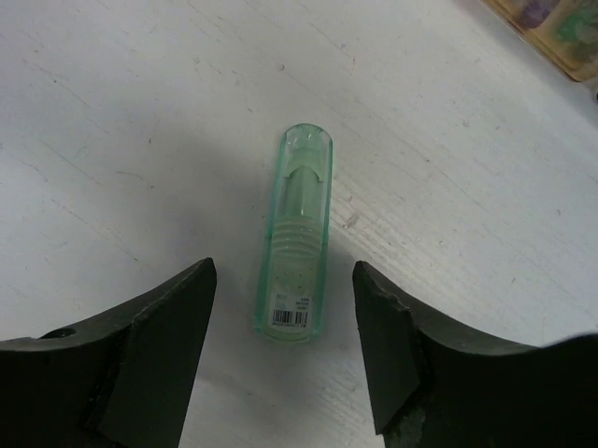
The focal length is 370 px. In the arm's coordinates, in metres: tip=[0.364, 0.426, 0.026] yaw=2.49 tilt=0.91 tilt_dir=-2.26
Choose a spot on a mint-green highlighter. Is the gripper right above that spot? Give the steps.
Mint-green highlighter: pixel (297, 232)
Where the gripper would land: (283, 270)
Gap right in the picture ≈ 0.006 m
Gap up in the picture ≈ 0.016 m
Picture right, in the arm's axes = (cos(yaw), sin(yaw)) = (cos(2.49), sin(2.49)) = (-0.795, 0.606)
Picture up, in the arm's axes = (-sin(yaw), cos(yaw)) = (-0.606, -0.795)
Move = gap right * picture right + gap up * picture up = 0.006 * (-0.795, 0.606) + 0.016 * (-0.606, -0.795) = (-0.014, -0.009) m
Target = tip + move = (0.364, 0.426) + (-0.014, -0.009) = (0.350, 0.417) m
Distance to move = sqrt((-0.014)^2 + (-0.009)^2) = 0.017 m
Lined up (within 0.02 m)? 0.017 < 0.02, so yes
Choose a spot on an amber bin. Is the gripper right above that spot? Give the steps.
Amber bin: pixel (551, 33)
Where the gripper would land: (283, 270)
Gap right in the picture ≈ 0.106 m
Gap up in the picture ≈ 0.096 m
Picture right, in the arm's axes = (cos(yaw), sin(yaw)) = (cos(2.49), sin(2.49)) = (-0.795, 0.606)
Picture up, in the arm's axes = (-sin(yaw), cos(yaw)) = (-0.606, -0.795)
Move = gap right * picture right + gap up * picture up = 0.106 * (-0.795, 0.606) + 0.096 * (-0.606, -0.795) = (-0.142, -0.012) m
Target = tip + move = (0.364, 0.426) + (-0.142, -0.012) = (0.222, 0.414) m
Distance to move = sqrt((-0.142)^2 + (-0.012)^2) = 0.143 m
Lined up (within 0.02 m)? 0.143 >= 0.02, so no
